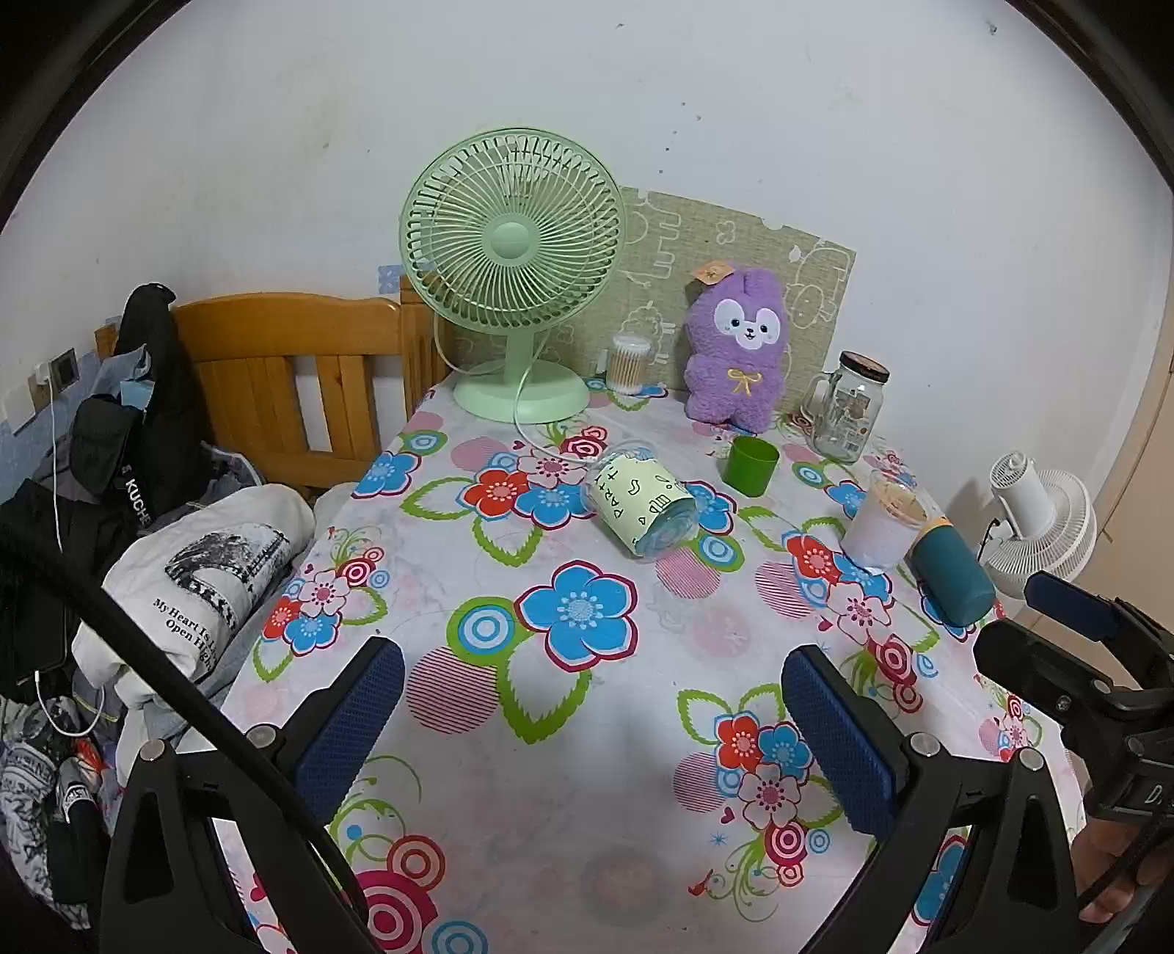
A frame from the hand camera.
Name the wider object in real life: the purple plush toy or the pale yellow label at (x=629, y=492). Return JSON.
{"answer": "purple plush toy"}
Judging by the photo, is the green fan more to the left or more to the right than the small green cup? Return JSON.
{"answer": "left"}
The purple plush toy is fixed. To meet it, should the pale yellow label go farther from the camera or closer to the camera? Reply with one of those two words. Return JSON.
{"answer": "farther"}
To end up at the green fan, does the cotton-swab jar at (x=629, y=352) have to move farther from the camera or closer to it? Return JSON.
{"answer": "closer"}
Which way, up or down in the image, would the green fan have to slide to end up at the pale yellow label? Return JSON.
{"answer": "down"}
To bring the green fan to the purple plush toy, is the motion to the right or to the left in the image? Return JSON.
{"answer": "right"}
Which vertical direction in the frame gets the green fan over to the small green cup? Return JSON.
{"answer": "down"}
